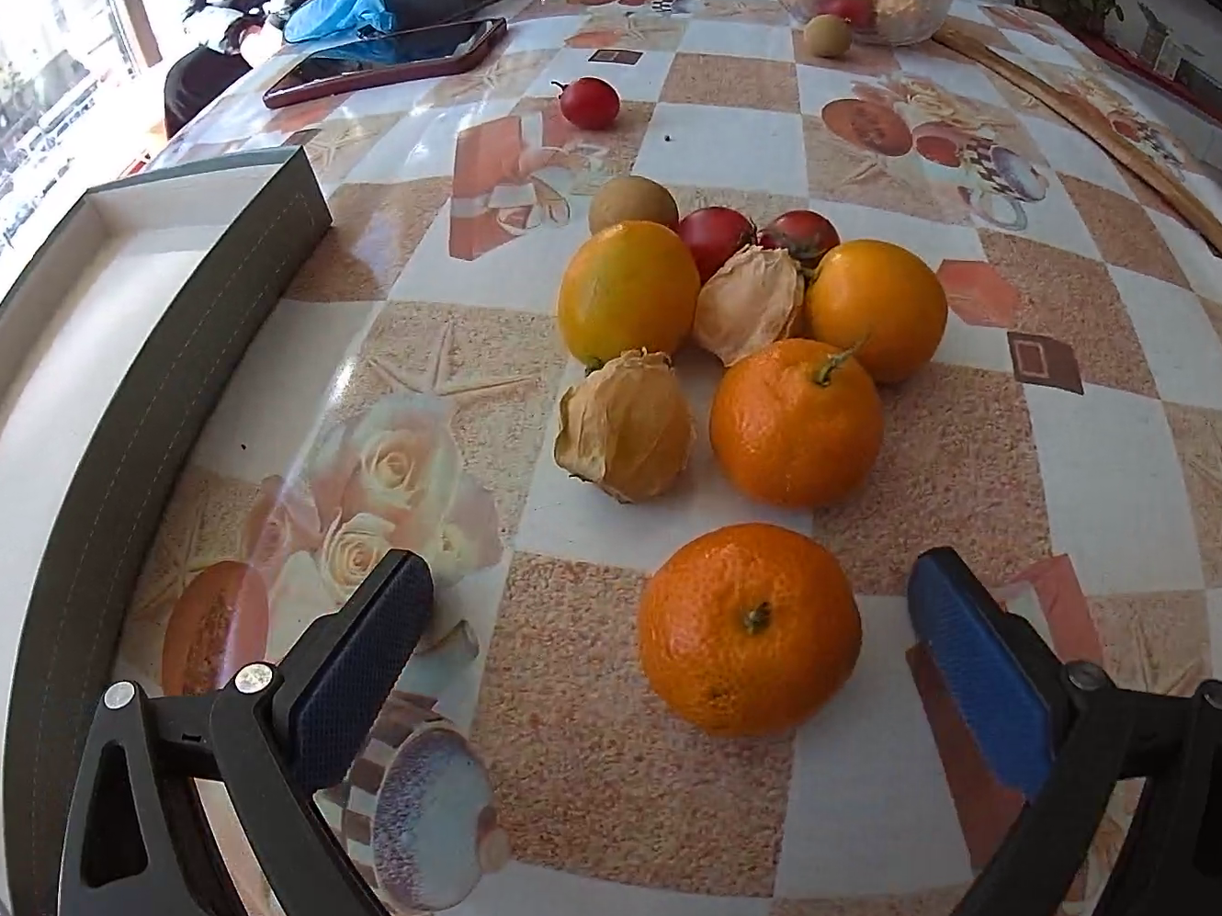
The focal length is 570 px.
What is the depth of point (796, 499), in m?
0.108
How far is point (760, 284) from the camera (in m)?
0.125
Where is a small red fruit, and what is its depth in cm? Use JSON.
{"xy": [587, 103], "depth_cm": 19.8}
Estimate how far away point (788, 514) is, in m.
0.119
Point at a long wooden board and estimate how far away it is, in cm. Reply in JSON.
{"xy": [1087, 119], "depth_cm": 23.4}
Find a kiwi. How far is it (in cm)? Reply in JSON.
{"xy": [633, 198], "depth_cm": 14.8}
